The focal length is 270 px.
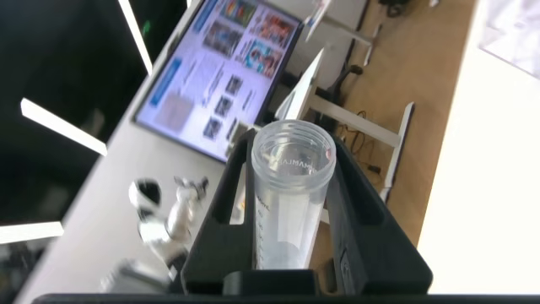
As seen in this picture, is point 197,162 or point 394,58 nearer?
point 394,58

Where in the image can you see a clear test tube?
[289,203]

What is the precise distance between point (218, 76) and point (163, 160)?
1.085 metres

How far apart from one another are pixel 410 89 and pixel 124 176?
9.034 feet

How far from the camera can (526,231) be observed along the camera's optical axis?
8.54 inches

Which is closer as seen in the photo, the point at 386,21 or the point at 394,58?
the point at 394,58

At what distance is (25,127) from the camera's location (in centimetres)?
341.2

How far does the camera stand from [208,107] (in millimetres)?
2823

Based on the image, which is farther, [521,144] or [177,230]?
[177,230]

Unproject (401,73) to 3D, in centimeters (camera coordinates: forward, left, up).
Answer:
(211.7, -106.0, 61.0)

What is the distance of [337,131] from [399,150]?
1299 millimetres

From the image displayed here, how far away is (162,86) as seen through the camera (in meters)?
2.771

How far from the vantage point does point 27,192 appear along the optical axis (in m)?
3.741

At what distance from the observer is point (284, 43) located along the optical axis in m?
3.106

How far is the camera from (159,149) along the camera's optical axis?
2.963 meters

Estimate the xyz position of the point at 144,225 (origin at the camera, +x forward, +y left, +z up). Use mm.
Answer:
(1603, 712, -441)

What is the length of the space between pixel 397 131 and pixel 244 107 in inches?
62.30

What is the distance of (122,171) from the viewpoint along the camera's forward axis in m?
2.852
